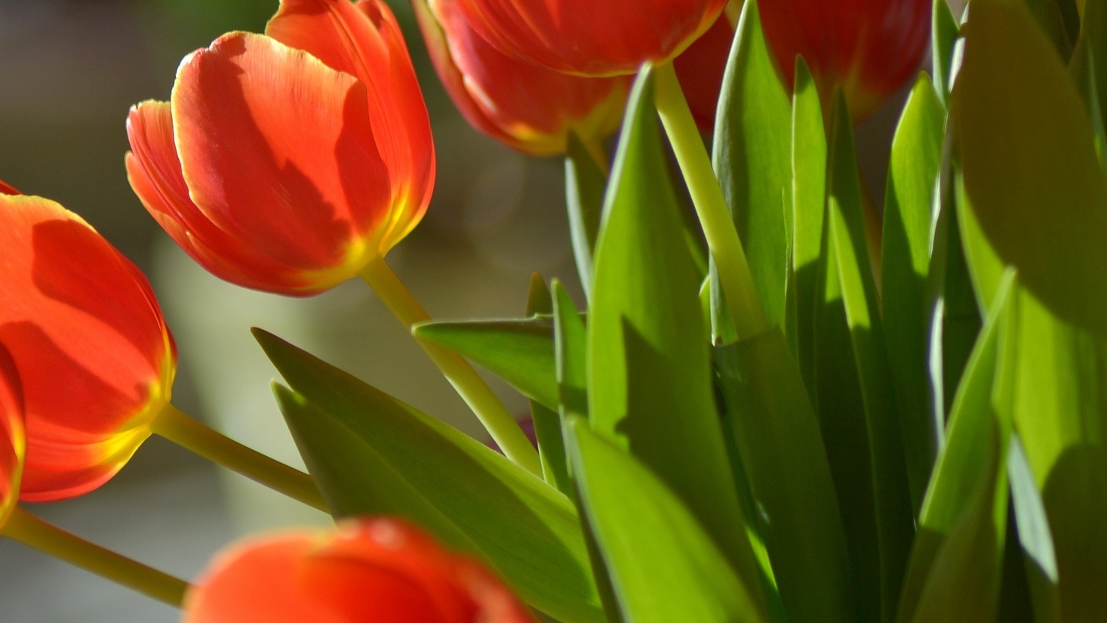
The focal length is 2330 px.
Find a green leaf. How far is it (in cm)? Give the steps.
Pixel: (656, 334)
Edges: (638, 75), (754, 590)
Apparent size = √((754 − 638)² + (590 − 75)²) = 528 px
Real size ≈ 8.6 cm
Distance = focal length × real size ÷ apparent size = 2330 × 8.6 ÷ 528 = 38.0 cm
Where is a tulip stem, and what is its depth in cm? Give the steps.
Pixel: (709, 205)
Edges: (659, 66), (755, 334)
Apparent size = √((755 − 659)² + (334 − 66)²) = 285 px
Real size ≈ 5.0 cm
Distance = focal length × real size ÷ apparent size = 2330 × 5.0 ÷ 285 = 40.9 cm
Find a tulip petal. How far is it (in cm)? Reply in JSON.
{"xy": [59, 331], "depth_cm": 40.0}
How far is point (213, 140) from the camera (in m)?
0.41
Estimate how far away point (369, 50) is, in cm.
42.1
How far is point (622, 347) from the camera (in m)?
0.38
